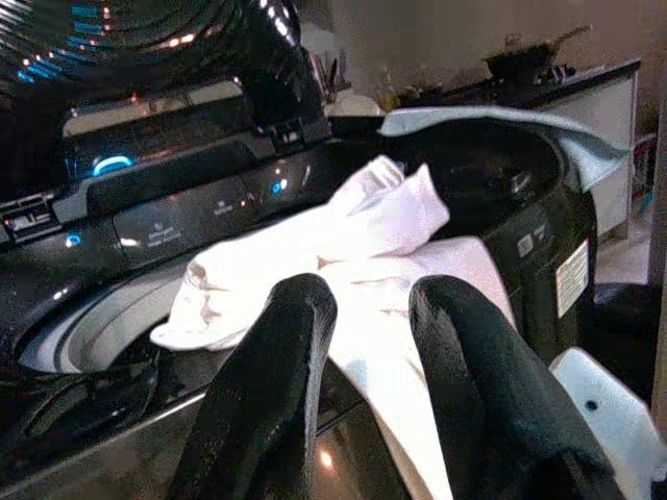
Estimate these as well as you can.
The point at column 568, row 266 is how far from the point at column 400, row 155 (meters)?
Just about 0.242 m.
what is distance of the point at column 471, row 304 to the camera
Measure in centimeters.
Somewhere near 8.1 cm.
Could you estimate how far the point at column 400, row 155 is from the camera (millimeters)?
Around 536 mm.
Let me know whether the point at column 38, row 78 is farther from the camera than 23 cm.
yes
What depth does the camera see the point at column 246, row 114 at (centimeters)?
The camera is 60.6 cm from the point at column 246, row 114.
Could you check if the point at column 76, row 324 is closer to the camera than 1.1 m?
yes
